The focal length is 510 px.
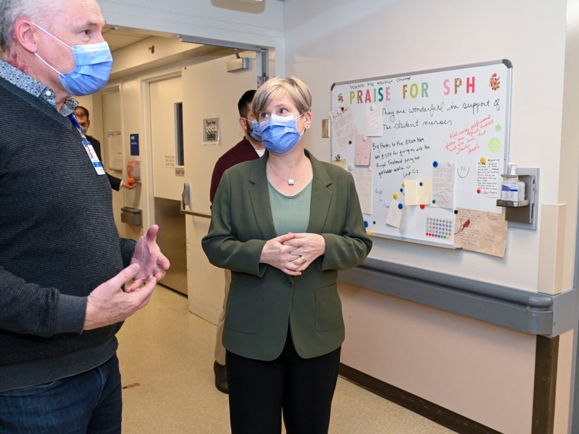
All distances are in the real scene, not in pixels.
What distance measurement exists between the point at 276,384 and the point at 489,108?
1.49 metres

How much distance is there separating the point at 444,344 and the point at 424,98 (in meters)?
1.23

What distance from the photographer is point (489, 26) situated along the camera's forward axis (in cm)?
222

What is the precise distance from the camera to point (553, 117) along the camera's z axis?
2025 mm

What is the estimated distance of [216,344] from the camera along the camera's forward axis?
3.10 meters

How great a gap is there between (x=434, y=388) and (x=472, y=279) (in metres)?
0.65

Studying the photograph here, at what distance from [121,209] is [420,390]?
157 inches

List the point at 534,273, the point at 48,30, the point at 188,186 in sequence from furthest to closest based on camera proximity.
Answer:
the point at 188,186 > the point at 534,273 > the point at 48,30

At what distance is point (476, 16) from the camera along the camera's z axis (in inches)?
89.3

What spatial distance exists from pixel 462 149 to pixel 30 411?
1995 mm

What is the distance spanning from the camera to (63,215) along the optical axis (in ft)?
3.57

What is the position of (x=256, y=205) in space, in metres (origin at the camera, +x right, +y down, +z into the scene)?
(-0.11, -0.04, 1.69)

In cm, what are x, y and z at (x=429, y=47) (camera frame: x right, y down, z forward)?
(68, -82, 248)

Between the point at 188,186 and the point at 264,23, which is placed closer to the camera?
the point at 264,23

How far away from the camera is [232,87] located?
3638 mm

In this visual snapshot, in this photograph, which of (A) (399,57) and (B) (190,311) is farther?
(B) (190,311)

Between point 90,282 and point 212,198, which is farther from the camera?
point 212,198

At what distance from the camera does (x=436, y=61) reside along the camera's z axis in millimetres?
2453

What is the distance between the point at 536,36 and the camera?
2054 mm

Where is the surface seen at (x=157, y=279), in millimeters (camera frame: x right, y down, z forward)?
(-320, 151, 1242)

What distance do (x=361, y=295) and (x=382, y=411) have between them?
64 cm

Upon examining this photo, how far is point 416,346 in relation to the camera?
2.69 metres

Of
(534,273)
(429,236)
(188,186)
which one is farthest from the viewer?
(188,186)
